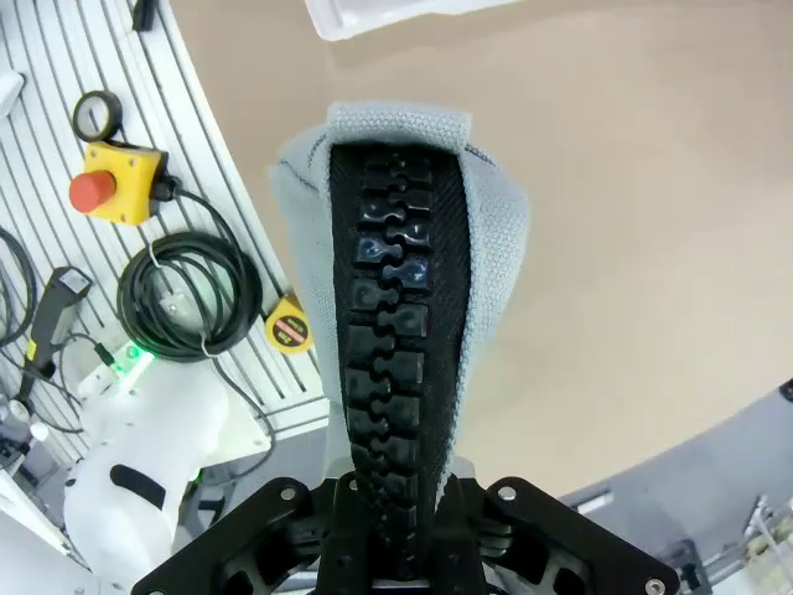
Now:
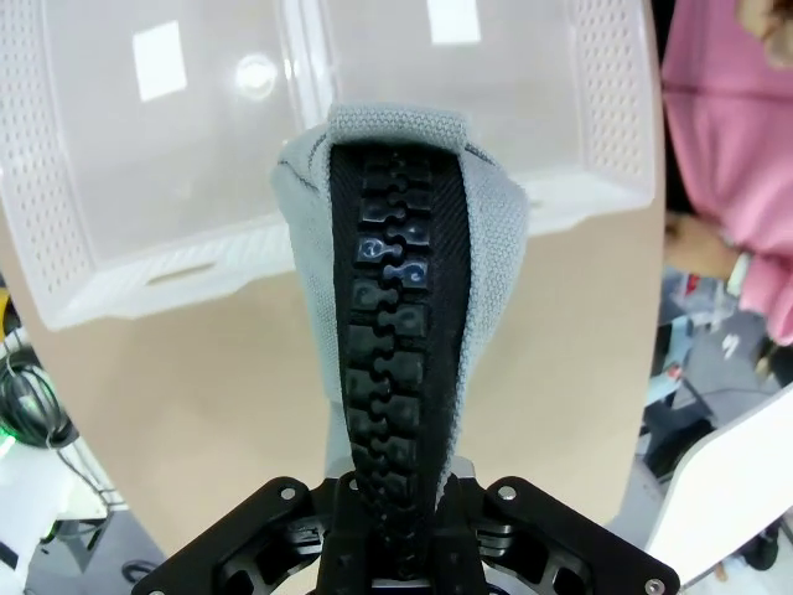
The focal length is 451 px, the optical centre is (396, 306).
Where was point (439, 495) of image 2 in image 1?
on the gripper
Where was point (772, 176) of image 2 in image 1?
out of view
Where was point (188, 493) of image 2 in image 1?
hidden
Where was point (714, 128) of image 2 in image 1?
out of view
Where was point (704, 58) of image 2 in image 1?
out of view
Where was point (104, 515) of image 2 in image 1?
[267, 447]
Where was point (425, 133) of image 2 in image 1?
moved
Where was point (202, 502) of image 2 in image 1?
hidden
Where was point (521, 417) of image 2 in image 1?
[759, 212]
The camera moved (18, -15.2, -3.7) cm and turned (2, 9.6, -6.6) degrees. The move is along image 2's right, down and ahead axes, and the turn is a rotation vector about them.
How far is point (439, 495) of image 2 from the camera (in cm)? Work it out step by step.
Match in image 1: it moves with the camera, so can't triangulate
Estimated depth ≈ 8.3 cm
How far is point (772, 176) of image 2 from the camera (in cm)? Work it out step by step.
Match in image 1: out of view, so can't triangulate
Estimated depth ≈ 31.3 cm
